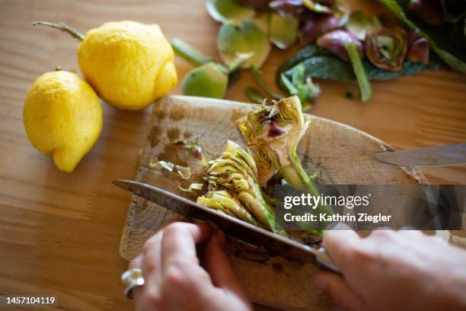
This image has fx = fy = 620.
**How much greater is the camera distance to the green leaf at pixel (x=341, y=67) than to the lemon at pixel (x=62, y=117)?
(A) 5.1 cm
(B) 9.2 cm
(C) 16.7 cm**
(B) 9.2 cm

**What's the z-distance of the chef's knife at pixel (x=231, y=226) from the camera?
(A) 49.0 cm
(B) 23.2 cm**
(A) 49.0 cm

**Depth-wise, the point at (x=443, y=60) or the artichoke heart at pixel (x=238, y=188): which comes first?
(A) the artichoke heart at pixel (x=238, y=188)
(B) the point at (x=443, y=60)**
(A) the artichoke heart at pixel (x=238, y=188)

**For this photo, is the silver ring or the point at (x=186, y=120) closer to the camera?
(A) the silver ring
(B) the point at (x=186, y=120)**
(A) the silver ring

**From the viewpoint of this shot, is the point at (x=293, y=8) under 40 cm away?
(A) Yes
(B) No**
(B) No

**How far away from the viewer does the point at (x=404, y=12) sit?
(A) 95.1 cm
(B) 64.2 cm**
(B) 64.2 cm

